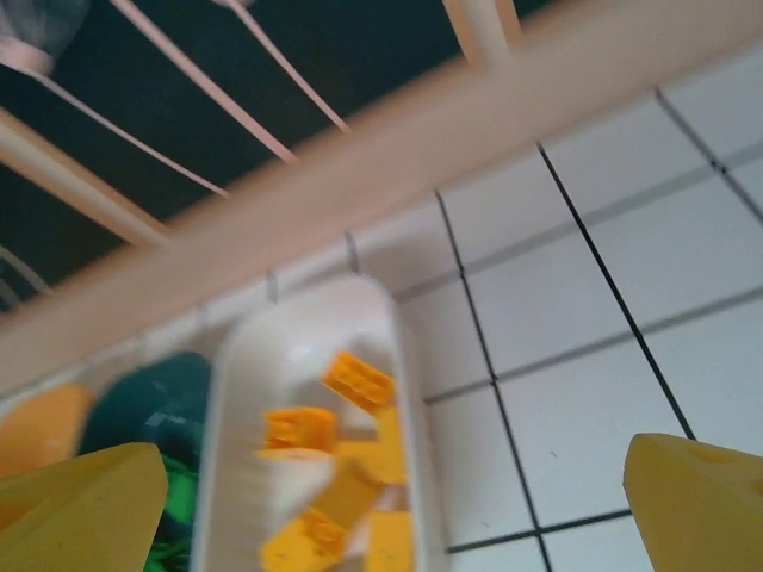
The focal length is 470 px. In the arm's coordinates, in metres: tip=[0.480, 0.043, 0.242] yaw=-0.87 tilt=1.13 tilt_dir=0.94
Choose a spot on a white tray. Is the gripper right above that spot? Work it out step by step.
White tray: at (308, 483)
Where the gripper would land: (580, 561)
Error right in the image ≈ -0.185 m
Error up in the image ≈ 0.060 m
Image right, in the arm's axes = (cos(yaw), sin(yaw)) = (cos(-0.87), sin(-0.87)) = (0.645, -0.764)
Image up, in the arm's axes = (-sin(yaw), cos(yaw)) = (0.764, 0.645)
Move = error right × image right + error up × image up = -0.185 × (0.645, -0.764) + 0.060 × (0.764, 0.645) = (-0.073, 0.180) m
New position = tip + move = (0.480, 0.043) + (-0.073, 0.180) = (0.407, 0.223) m
Distance to move = √((-0.073)² + 0.180²) = 0.194 m
Lined up (within 0.02 m)? 0.194 ≥ 0.02, so no
